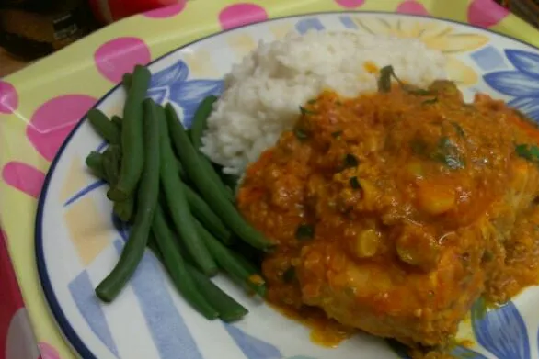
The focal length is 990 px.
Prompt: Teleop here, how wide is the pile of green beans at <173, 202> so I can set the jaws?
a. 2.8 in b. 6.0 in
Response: a

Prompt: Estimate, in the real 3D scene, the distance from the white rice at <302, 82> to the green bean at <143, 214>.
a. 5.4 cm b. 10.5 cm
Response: b

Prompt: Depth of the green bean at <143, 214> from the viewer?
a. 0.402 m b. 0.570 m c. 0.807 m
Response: a

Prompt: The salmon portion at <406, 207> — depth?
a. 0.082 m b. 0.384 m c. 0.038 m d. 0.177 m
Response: b

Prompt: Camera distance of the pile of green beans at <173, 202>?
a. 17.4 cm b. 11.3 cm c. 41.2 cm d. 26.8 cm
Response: c

